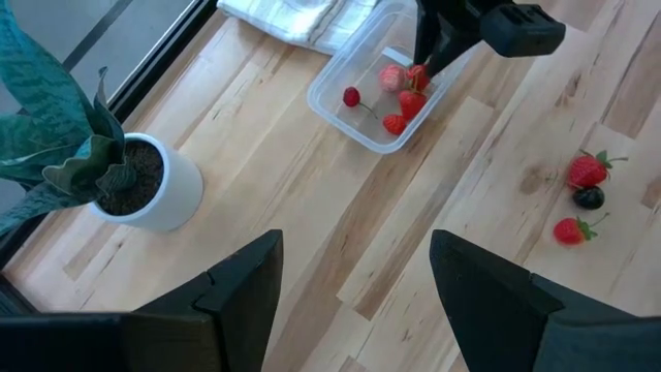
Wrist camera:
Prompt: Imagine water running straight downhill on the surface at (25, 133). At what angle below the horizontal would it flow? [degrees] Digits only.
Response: 41

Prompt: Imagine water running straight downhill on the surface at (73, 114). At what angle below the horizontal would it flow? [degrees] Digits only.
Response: 48

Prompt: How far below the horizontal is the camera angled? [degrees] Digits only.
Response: 73

